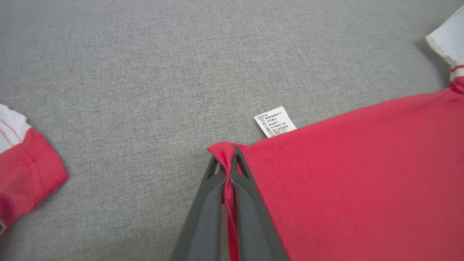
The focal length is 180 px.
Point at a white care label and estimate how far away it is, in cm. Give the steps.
Position in the image: (274, 121)
Endpoints: (270, 110), (279, 134)
Size in pixels = √((279 - 270)² + (134 - 110)²) = 26 px
Actual size ≈ 2.0 cm
Distance = focal length · actual size / size in pixels = 180 · 2.0 / 26 = 13.8 cm
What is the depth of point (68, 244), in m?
0.094
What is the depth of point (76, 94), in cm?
12.4
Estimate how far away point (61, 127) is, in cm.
11.5
